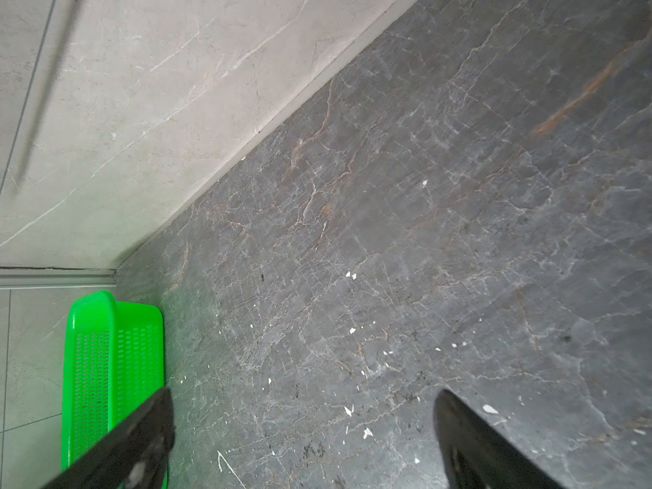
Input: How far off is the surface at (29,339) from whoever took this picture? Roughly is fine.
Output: 54 centimetres
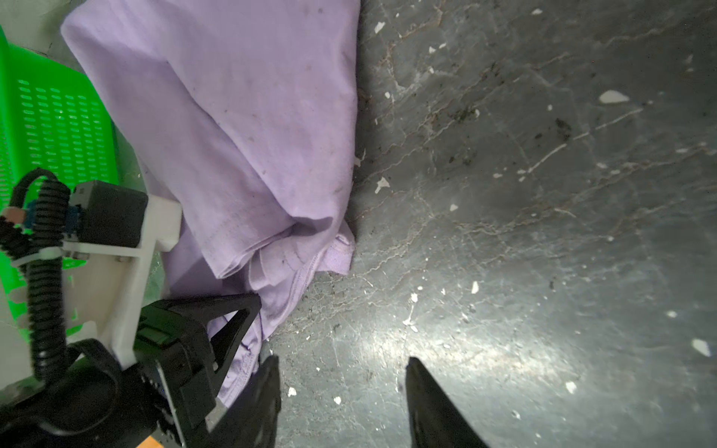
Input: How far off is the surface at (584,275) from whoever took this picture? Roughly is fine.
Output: 12 centimetres
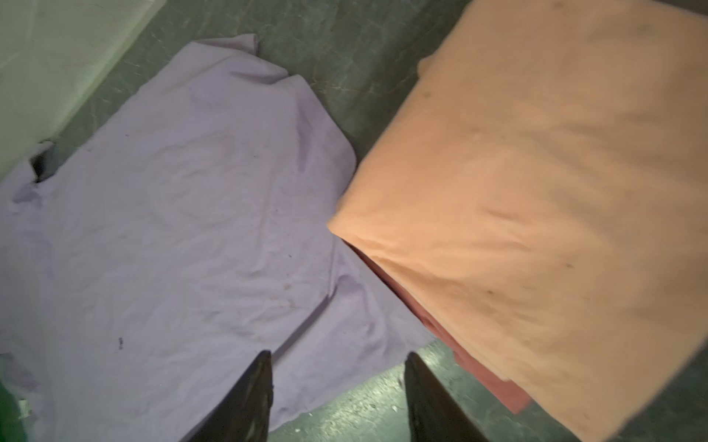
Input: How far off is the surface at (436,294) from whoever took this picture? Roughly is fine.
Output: 19 centimetres
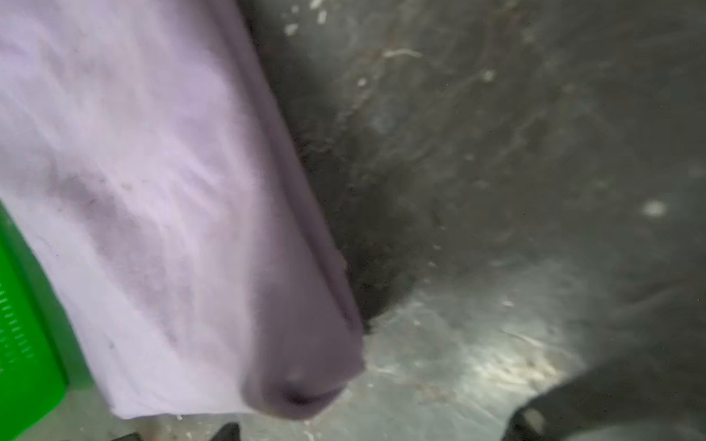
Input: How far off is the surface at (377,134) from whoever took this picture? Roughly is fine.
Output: 9 centimetres
